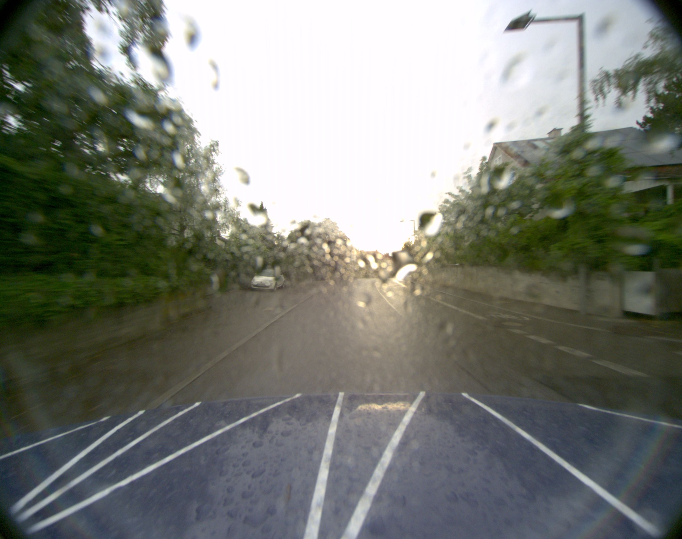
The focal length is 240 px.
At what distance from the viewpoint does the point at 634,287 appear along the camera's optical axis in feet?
19.1

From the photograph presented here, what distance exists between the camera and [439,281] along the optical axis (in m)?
19.7

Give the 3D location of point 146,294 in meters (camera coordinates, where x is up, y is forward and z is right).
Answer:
(-0.51, 5.53, -4.53)

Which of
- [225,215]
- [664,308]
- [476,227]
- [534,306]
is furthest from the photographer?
[225,215]

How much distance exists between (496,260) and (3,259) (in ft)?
45.9

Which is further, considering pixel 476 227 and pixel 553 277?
pixel 476 227

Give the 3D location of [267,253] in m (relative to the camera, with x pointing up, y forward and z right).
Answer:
(1.54, 19.72, -6.17)

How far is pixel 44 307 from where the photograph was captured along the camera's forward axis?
3671 mm

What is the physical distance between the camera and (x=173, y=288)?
23.4 feet

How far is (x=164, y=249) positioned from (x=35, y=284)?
2986 mm

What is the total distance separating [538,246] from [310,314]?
918cm

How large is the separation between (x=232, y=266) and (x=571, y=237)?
18.7 metres

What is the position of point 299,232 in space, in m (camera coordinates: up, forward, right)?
(7.68, 46.26, -8.22)

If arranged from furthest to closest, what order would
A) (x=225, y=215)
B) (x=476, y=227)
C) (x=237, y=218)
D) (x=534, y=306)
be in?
(x=237, y=218)
(x=225, y=215)
(x=476, y=227)
(x=534, y=306)

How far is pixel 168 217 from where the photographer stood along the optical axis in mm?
7087

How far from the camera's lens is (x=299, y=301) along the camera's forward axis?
1175cm

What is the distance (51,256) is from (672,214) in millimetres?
15500

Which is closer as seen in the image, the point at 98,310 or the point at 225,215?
the point at 98,310

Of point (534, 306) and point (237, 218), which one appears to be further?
point (237, 218)

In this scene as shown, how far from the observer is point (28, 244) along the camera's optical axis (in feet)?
13.6

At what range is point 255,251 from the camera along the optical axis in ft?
60.7

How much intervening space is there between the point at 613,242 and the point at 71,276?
11936 mm

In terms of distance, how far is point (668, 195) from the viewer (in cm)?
1213
